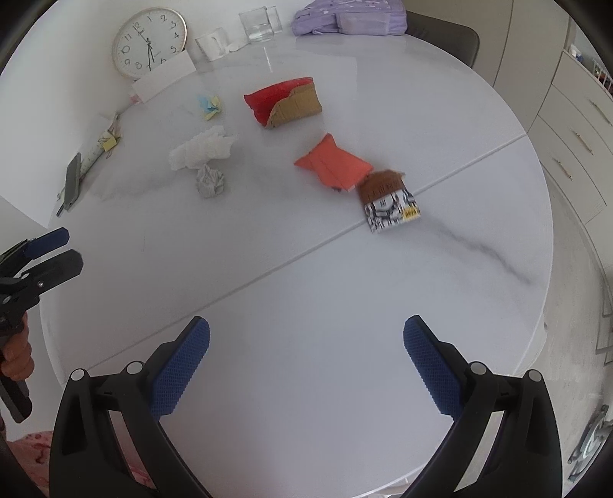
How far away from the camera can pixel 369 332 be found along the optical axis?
0.189m

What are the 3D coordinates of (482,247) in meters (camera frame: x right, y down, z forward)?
(0.184, -0.006, 0.195)

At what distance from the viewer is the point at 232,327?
21.0cm

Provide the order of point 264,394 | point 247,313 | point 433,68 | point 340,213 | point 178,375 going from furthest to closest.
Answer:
point 433,68 → point 340,213 → point 247,313 → point 264,394 → point 178,375

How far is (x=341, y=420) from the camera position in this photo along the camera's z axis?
164 mm

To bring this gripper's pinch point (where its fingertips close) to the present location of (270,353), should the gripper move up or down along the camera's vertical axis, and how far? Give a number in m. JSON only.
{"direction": "down", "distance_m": 0.053}

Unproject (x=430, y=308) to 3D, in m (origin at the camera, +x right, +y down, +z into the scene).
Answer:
(0.112, 0.050, 0.186)

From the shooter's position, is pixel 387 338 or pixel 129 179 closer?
pixel 387 338

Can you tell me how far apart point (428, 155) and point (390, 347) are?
223 mm

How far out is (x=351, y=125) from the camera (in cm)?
27.9

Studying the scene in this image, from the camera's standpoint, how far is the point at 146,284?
0.799 ft

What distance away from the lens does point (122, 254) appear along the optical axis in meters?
0.270

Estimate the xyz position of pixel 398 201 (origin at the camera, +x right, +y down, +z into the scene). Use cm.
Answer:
(8.6, -4.8, 20.6)

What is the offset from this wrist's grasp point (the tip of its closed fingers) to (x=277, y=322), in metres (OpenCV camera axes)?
(-0.026, 0.026, 0.076)

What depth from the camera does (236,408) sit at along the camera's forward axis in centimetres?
18.0

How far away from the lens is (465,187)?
0.221 meters

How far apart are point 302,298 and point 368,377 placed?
0.092 m

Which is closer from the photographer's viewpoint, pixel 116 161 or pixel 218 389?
pixel 218 389

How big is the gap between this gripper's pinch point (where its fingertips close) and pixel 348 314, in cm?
7.9

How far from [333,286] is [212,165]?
23.1 centimetres

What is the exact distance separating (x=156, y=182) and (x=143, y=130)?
0.793 ft

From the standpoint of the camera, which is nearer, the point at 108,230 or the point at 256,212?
the point at 256,212

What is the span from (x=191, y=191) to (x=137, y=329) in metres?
0.192

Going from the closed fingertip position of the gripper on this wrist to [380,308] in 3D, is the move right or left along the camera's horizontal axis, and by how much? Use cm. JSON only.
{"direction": "right", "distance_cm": 6.4}

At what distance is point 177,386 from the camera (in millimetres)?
71

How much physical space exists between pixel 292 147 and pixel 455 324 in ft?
0.884

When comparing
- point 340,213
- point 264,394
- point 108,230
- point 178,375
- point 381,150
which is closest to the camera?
point 178,375
